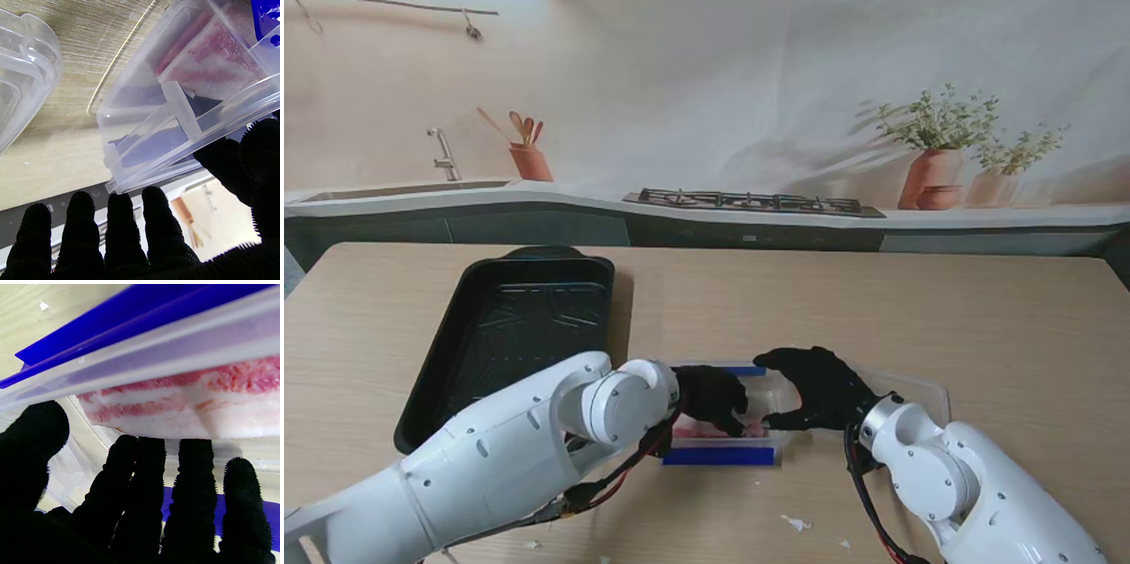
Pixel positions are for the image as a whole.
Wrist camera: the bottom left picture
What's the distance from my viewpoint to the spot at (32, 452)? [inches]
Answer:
2.5 in.
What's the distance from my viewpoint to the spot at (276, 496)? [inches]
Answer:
6.5 in.
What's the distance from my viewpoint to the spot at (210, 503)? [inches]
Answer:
4.2 in.
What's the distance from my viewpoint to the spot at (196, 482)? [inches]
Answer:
4.4 in.
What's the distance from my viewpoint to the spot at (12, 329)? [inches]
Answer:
5.7 in.
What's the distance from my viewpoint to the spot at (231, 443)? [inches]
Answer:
5.8 in.
